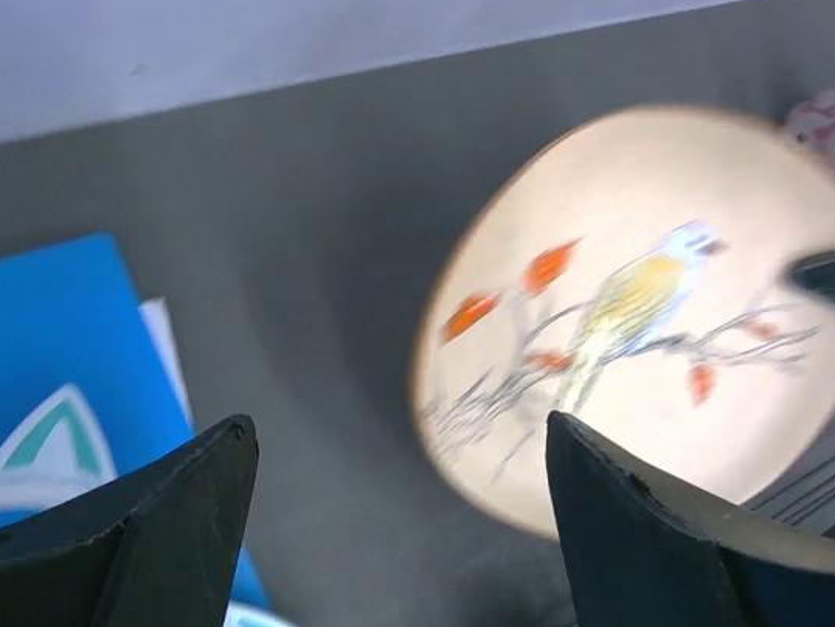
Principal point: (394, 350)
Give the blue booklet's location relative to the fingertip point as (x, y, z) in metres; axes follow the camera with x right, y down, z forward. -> (-0.170, 0.002, 0.133)
